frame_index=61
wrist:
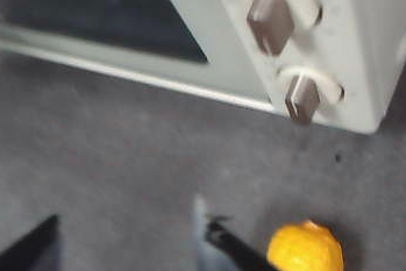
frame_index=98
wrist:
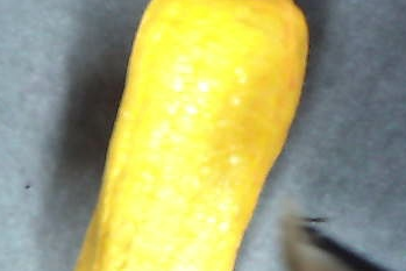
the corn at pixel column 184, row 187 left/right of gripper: Right.
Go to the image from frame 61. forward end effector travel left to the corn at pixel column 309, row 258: 0.138 m.
